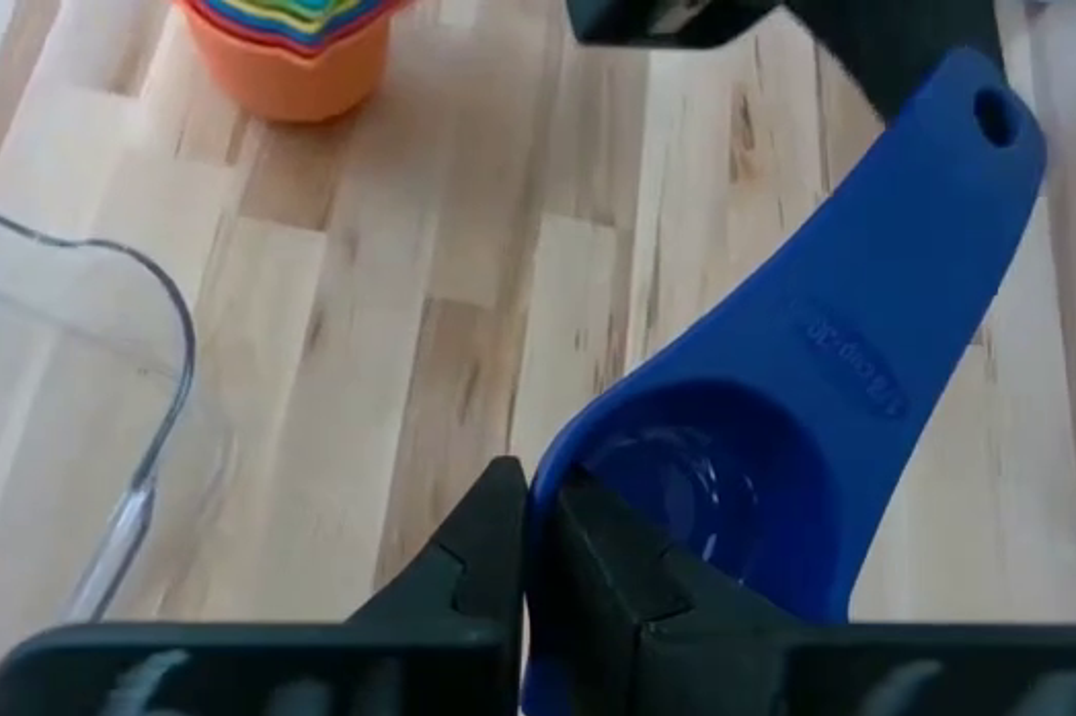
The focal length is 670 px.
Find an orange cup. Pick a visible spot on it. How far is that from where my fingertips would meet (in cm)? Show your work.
Where the fingertips would meet: at (538, 491), depth ≈ 11.0 cm
Orange cup: at (296, 91), depth ≈ 26.2 cm
Forward = object depth - fingertip depth = 26.2 - 11.0 = 15.2 cm
Right of the fingertips ≈ -8.1 cm
Down from the fingertips ≈ -13.1 cm
Distance = √(forward² + right² + down²) = √(15.2² + (-8.1)² + (-13.1)²) = 21.6 cm
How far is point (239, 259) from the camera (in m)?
0.269
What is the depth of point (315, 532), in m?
0.248
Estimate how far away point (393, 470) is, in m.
0.258
